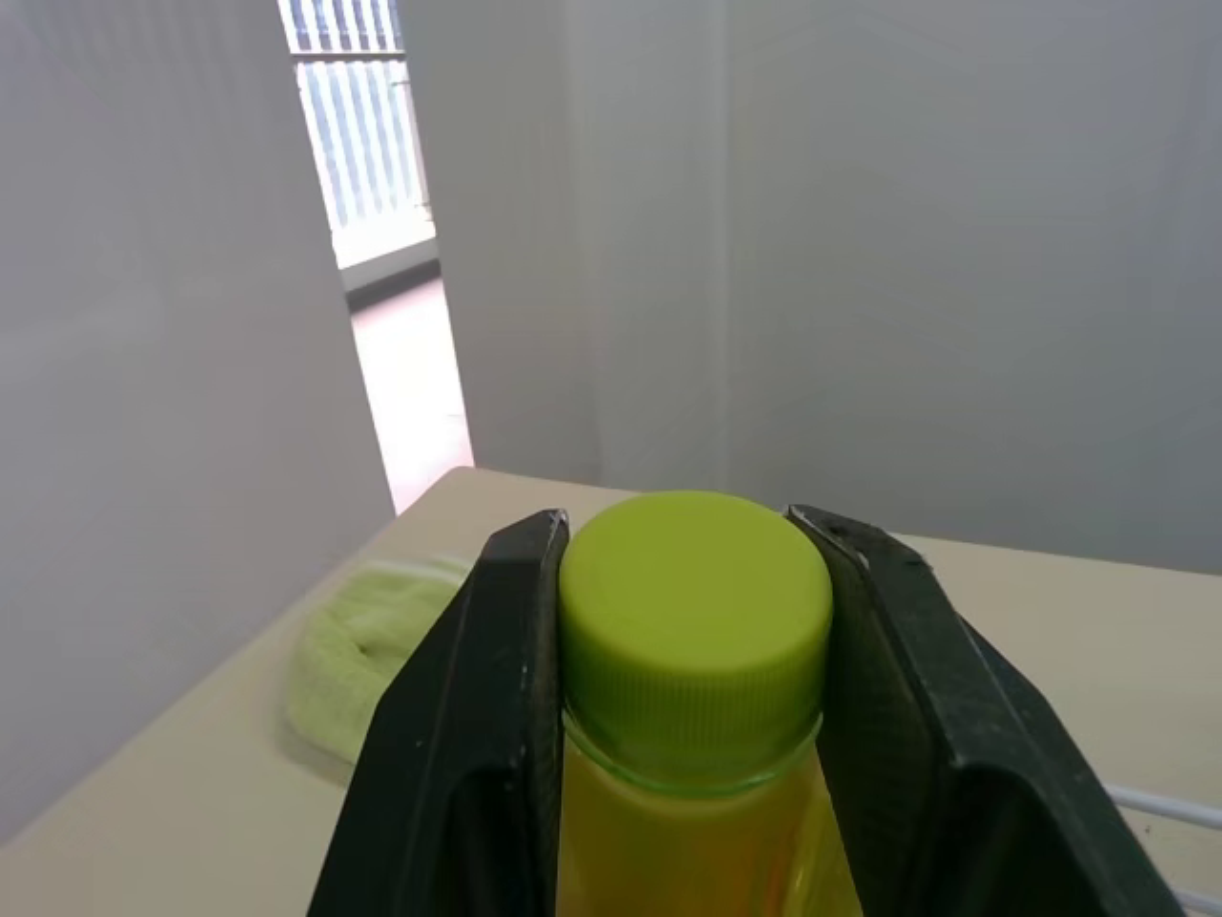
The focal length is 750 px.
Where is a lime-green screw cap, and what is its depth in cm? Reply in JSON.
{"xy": [694, 593], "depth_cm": 7.9}
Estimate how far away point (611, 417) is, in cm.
86.3
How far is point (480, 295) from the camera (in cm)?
86.2
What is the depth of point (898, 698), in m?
0.063
